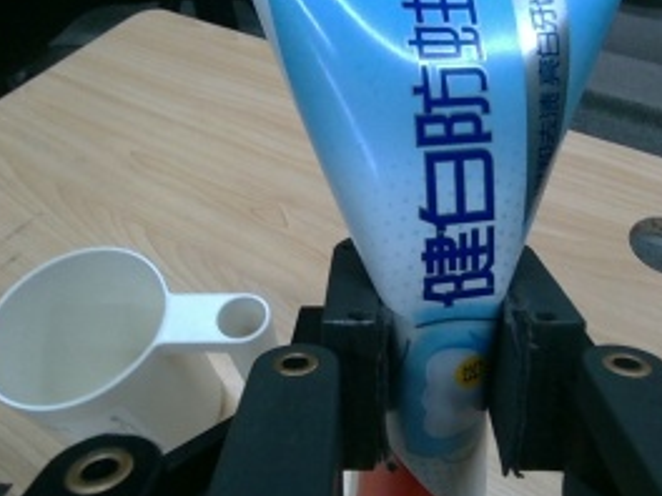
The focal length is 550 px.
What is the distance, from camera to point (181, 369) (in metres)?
0.242

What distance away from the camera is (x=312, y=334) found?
0.279ft

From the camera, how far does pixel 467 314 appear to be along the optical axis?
79mm

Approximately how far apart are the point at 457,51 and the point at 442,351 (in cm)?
4.3

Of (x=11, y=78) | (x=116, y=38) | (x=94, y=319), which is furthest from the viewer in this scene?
(x=11, y=78)

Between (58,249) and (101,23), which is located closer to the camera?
(58,249)

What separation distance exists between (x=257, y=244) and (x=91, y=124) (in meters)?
0.210

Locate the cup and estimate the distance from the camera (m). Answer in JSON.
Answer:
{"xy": [86, 329], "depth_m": 0.273}

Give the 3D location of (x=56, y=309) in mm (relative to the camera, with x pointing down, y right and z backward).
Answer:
(28, -124, -259)

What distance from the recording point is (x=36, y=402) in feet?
0.803

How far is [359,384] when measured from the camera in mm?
78

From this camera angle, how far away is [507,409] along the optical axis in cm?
8.0

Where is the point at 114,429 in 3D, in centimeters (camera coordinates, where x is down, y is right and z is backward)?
(7.2, -8.5, -22.5)

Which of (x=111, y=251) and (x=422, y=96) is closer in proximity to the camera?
(x=422, y=96)

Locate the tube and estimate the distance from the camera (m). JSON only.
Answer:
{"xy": [440, 131], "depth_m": 0.069}

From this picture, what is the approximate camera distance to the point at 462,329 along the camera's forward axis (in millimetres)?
80

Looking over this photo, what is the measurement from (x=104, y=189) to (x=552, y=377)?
40.8 centimetres

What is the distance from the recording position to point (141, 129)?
0.465 m

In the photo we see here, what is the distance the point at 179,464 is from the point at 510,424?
0.046 m
